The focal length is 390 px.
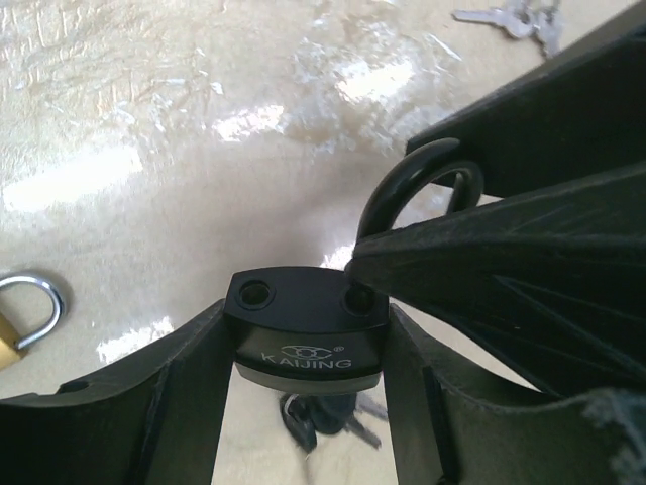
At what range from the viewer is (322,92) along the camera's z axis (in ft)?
0.605

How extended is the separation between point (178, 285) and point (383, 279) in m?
0.122

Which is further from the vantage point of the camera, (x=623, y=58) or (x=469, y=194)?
(x=469, y=194)

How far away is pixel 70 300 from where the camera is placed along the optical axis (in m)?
0.173

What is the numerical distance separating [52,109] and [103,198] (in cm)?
4.0

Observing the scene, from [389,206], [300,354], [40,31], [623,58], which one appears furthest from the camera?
[40,31]

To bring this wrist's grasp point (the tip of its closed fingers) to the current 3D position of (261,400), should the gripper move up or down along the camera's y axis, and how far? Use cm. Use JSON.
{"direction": "down", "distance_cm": 5.6}

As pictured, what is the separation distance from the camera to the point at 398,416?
0.110m

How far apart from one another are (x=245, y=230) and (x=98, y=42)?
0.098 meters

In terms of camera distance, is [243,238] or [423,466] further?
[243,238]

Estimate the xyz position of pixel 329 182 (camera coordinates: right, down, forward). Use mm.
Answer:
(0, -31, 193)

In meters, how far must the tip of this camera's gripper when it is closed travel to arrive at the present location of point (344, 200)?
0.069

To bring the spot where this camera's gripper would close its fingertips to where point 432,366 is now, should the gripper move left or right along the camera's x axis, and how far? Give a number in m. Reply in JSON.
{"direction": "right", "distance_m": 0.031}

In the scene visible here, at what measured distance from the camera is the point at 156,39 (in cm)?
16.4

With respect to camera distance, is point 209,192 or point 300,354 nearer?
point 300,354

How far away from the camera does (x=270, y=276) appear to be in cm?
13.3

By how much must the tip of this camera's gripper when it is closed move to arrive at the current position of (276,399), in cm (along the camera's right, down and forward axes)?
(-2.0, 5.6, 5.8)

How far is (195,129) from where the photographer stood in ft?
0.570

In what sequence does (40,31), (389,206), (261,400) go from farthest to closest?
(261,400)
(40,31)
(389,206)

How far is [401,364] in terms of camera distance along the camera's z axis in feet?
0.344

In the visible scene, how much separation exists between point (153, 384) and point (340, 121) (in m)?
0.148

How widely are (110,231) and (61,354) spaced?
0.061m

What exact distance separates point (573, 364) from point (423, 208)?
0.454ft

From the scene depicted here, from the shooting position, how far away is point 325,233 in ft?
0.646

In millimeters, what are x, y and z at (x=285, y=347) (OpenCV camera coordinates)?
(-14, 31, 122)

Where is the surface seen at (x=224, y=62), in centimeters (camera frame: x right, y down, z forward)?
(-4.6, -8.1, 17.2)

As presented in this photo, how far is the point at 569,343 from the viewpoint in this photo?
0.237ft
